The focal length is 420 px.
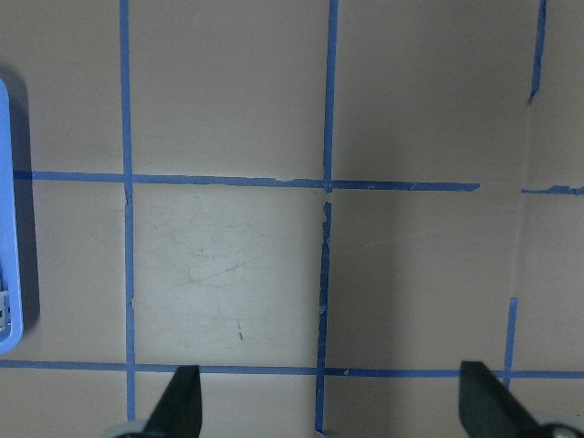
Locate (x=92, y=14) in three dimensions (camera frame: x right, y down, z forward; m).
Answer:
(-0.230, -0.236, 0.481)

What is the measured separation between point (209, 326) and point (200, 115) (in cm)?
25.8

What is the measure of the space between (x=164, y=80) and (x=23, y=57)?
0.538ft

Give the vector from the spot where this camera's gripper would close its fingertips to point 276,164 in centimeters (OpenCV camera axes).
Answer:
(-3.4, -12.5, 34.6)

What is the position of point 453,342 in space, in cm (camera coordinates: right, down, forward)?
(20.2, 15.5, 53.8)

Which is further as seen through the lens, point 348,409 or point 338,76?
point 348,409

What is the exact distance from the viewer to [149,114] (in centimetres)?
49.6

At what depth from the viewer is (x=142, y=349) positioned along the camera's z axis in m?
0.532

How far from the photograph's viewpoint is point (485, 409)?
12.4 cm

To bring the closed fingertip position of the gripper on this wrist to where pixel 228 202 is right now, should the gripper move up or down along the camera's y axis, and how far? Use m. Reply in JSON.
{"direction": "up", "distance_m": 0.080}

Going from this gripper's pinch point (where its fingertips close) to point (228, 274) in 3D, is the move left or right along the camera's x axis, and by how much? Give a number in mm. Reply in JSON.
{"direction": "left", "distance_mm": 94}

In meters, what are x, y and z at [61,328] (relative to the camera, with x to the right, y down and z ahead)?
(-0.291, 0.135, 0.527)

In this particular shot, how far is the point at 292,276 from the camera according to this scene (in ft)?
1.719

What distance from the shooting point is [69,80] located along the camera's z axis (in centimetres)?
49.0

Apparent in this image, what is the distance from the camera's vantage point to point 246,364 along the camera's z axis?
53.7cm

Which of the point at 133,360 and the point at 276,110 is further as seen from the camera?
the point at 133,360

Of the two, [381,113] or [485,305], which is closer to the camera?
[381,113]

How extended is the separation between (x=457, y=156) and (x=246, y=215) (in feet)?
0.865

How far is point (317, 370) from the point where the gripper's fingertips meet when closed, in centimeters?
40.3

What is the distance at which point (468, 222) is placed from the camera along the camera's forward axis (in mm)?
519

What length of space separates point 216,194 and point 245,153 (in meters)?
0.060

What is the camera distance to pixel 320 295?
527 mm

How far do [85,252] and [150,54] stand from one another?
0.248 metres

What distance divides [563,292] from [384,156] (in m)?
0.287

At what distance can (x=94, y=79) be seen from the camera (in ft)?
1.609
